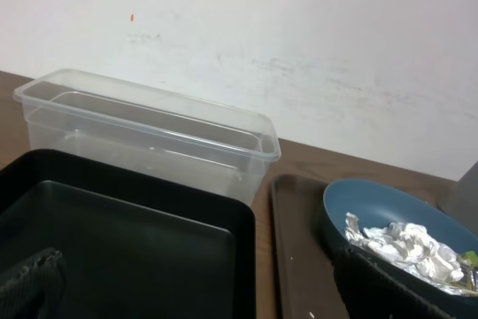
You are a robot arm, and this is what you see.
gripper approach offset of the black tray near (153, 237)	174 mm
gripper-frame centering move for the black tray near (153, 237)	48 mm left, 142 mm down
